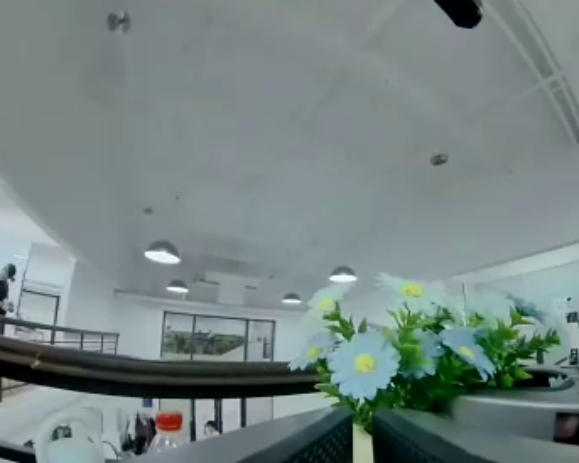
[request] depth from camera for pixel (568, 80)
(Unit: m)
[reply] 1.4 meters
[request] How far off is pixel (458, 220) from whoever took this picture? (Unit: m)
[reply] 3.6 meters
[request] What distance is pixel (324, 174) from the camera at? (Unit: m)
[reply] 4.1 meters
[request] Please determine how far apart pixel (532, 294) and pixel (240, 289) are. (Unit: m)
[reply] 6.9 meters
